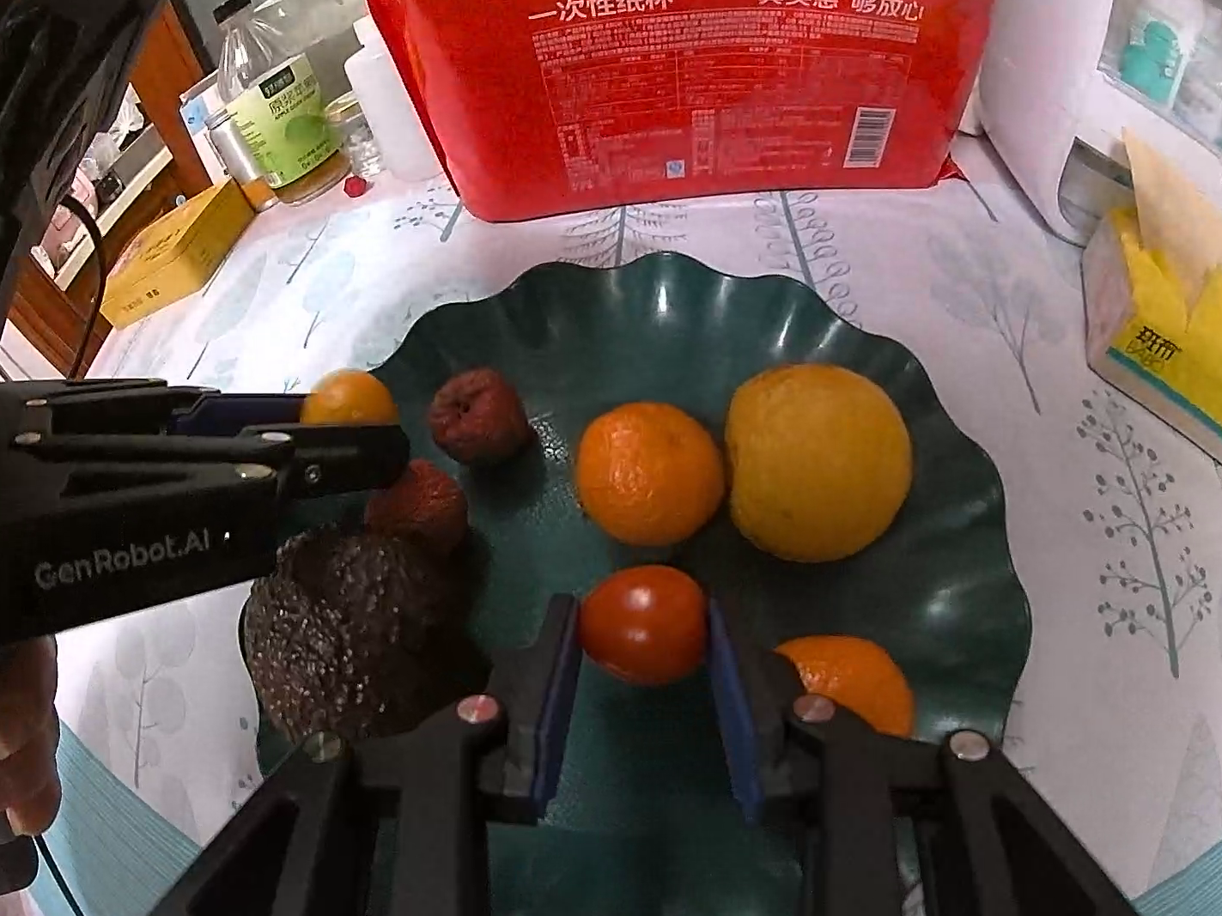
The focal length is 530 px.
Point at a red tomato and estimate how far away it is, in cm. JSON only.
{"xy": [642, 623], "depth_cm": 10.8}
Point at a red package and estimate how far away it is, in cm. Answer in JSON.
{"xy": [638, 65], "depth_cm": 16.6}
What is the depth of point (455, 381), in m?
0.162
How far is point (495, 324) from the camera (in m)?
0.185
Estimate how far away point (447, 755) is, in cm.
6.6
